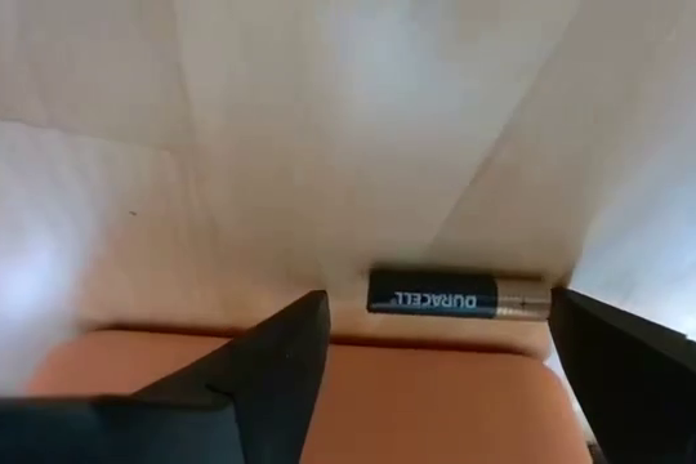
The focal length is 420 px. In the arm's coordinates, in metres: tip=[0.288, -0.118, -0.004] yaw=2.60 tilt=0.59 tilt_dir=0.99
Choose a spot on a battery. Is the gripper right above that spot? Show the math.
Battery: at (406, 291)
Spot straight below the gripper: (438, 305)
Error right in the picture ≈ -0.008 m
Error up in the picture ≈ 0.010 m
Picture right, in the arm's axes = (cos(yaw), sin(yaw)) = (cos(2.60), sin(2.60)) = (-0.857, 0.516)
Picture up, in the arm's axes = (-sin(yaw), cos(yaw)) = (-0.516, -0.857)
Move = error right × picture right + error up × picture up = -0.008 × (-0.857, 0.516) + 0.010 × (-0.516, -0.857) = (0.002, -0.013) m
Target = tip + move = (0.288, -0.118) + (0.002, -0.013) = (0.290, -0.131) m
Distance to move = √(0.002² + (-0.013)²) = 0.013 m
Lined up (within 0.02 m)? 0.013 < 0.02, so yes
